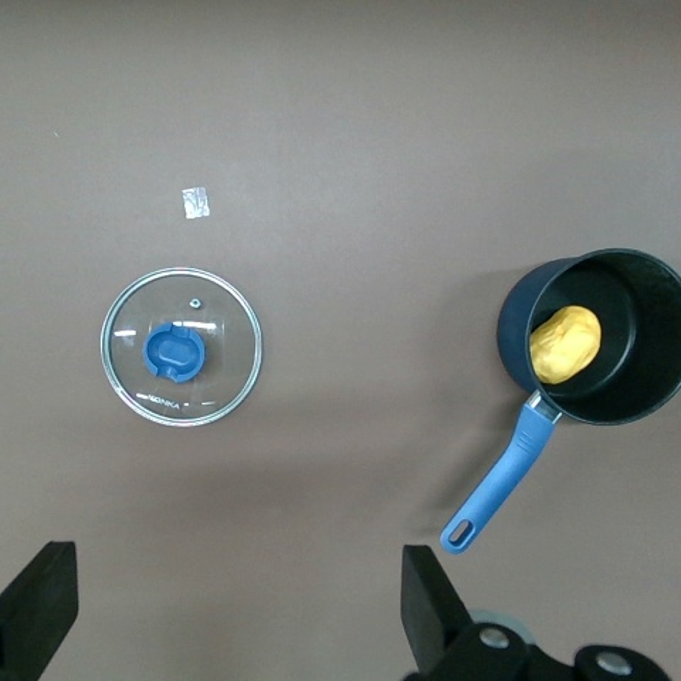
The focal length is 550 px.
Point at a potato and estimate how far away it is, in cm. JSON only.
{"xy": [565, 344], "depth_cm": 55.3}
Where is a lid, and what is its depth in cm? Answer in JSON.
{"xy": [182, 346], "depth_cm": 54.2}
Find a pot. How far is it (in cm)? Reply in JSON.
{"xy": [656, 319], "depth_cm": 56.7}
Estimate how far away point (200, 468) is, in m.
0.61
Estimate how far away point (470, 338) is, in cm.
59.9
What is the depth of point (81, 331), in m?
0.59
